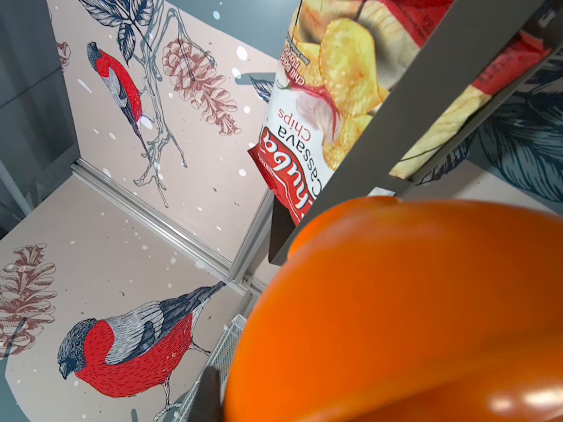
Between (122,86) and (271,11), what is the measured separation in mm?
356

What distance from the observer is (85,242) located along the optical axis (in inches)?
30.18

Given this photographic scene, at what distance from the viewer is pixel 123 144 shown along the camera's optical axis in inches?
27.79

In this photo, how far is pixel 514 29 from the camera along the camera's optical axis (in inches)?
6.76

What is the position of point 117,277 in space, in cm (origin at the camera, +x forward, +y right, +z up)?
(75.7, -40.3, -15.2)

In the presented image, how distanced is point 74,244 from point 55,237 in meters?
0.05

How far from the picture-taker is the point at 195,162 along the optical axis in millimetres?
637

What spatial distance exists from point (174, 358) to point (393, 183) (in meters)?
0.65

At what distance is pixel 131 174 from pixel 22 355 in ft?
1.43

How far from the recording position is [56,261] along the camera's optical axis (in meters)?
0.72

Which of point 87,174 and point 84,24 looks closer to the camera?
point 84,24

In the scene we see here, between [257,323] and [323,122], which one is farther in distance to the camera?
[323,122]

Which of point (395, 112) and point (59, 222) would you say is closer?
point (395, 112)

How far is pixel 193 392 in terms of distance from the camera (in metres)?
0.68

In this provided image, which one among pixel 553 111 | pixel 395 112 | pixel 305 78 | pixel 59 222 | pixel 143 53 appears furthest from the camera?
pixel 59 222

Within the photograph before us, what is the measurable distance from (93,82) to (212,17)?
0.35m

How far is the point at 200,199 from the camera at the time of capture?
2.347 feet

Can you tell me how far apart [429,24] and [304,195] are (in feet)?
0.60

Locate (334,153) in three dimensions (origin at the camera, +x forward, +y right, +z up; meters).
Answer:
(0.291, 0.043, 0.047)

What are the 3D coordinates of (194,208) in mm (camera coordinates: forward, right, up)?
(749, -208, 6)

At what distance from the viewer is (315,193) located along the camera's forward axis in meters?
0.33

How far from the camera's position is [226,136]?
0.56 m

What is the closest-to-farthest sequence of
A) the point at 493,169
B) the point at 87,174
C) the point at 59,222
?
the point at 493,169
the point at 59,222
the point at 87,174
